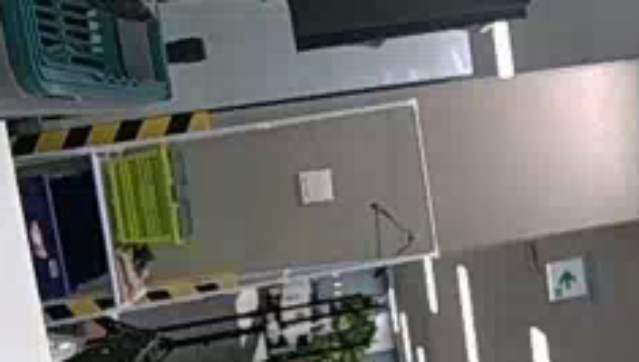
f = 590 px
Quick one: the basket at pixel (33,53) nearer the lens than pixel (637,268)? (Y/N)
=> Y
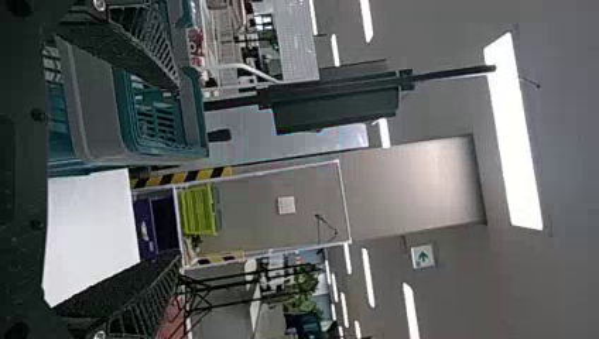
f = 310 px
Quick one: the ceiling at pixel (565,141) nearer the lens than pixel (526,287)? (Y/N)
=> Y
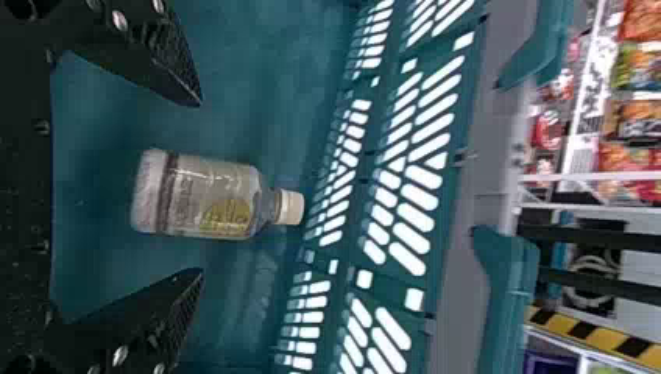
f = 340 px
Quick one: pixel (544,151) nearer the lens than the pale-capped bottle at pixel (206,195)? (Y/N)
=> N
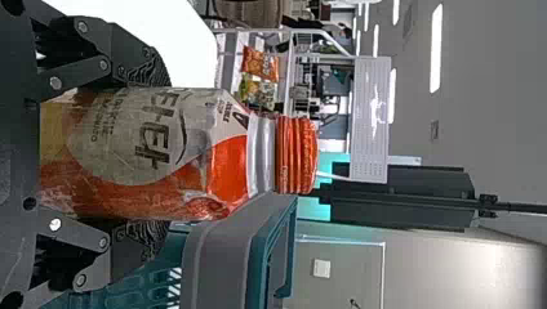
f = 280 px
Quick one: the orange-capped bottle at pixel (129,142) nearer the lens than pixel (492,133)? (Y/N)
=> Y
